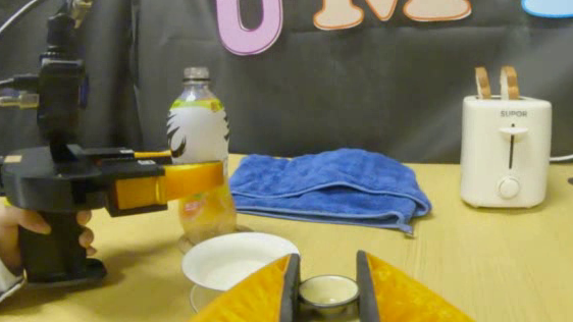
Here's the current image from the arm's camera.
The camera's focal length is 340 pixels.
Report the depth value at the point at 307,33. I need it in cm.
77.0 cm.
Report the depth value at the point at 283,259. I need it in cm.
14.8 cm.
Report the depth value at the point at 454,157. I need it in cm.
66.5 cm.
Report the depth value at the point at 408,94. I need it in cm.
68.7 cm.
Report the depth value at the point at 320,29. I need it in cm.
74.6 cm.
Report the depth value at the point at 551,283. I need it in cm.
20.6 cm.
